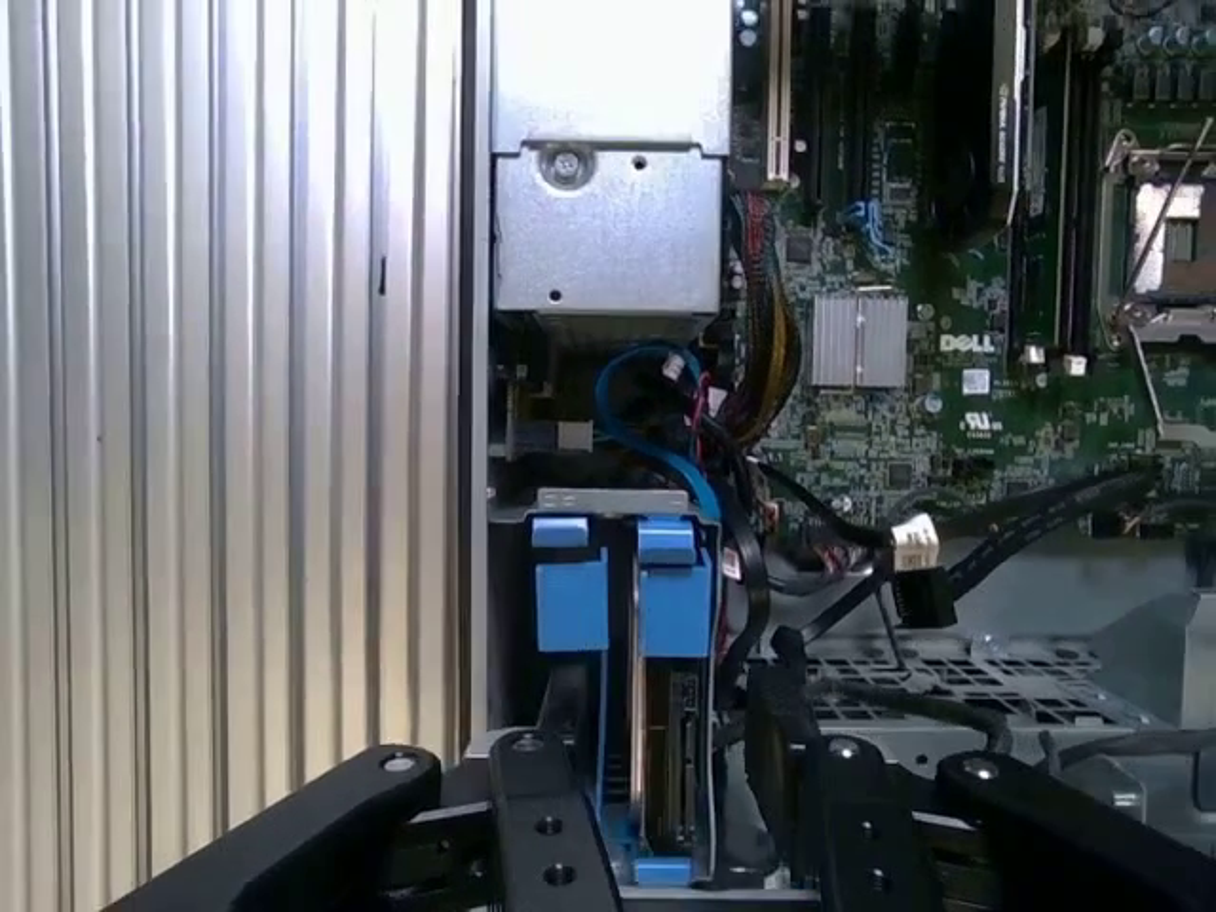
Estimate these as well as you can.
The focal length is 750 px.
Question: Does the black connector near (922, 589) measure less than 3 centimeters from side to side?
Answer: Yes

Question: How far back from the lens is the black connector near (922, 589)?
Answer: 17 centimeters

